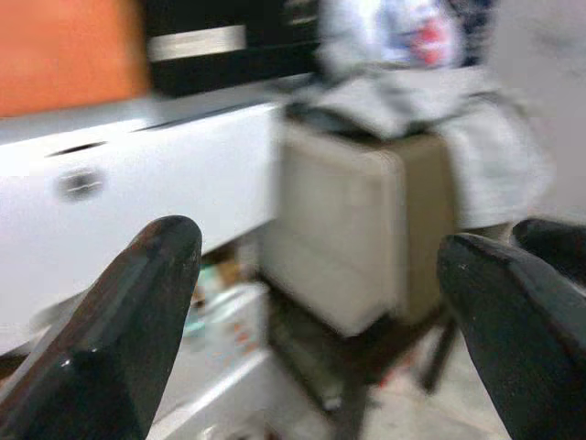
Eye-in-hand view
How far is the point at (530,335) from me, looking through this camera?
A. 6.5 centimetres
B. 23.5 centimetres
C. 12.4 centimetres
A. 6.5 centimetres

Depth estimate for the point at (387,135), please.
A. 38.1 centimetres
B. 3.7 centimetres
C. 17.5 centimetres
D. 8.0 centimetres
A. 38.1 centimetres

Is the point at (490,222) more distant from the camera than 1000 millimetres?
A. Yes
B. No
B. No

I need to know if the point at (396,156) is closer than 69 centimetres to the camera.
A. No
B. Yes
B. Yes

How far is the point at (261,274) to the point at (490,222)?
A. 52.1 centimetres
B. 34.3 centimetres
B. 34.3 centimetres

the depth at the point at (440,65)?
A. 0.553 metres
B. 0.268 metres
A. 0.553 metres

